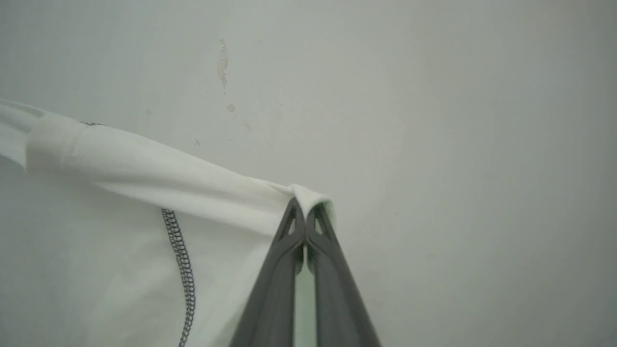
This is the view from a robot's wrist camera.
Question: What depth would a depth sensor at the camera report for the spot at pixel (x=409, y=267)?
Answer: ~44.8 cm

Question: Would the spot at pixel (x=362, y=166) be more than 20 cm from the camera in this shot?
Answer: yes

Question: What's the range from the camera to the spot at pixel (x=328, y=123)?
Answer: ~47.8 cm

Question: Tell me the distance between the spot at pixel (x=362, y=166) and the spot at pixel (x=417, y=202).
Answer: ~12.1 cm

